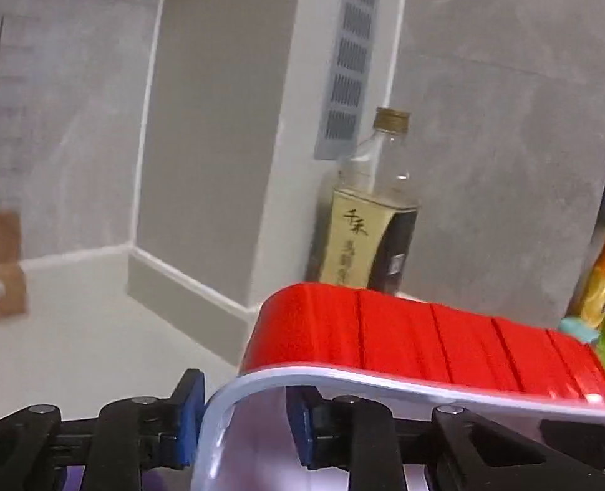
Work out whether the surface at x=463, y=257 or the sauce bottle at x=372, y=222 is the more distant one. Tell me briefly.
Answer: Probably the surface at x=463, y=257.
What's the camera depth reading for the surface at x=110, y=174 (m)? Answer in a sentence.
Answer: That's 0.49 m.
Which is closest to the camera between the bench at x=4, y=352 and the surface at x=563, y=251? Answer in a sentence.
Answer: It's the bench at x=4, y=352.
Is the surface at x=239, y=299 less than 0.9 m out from the lens? Return a boolean.
Answer: true
what depth is the surface at x=123, y=15 at
Answer in m. Tell me briefly.
Answer: Roughly 0.43 m from the viewpoint.
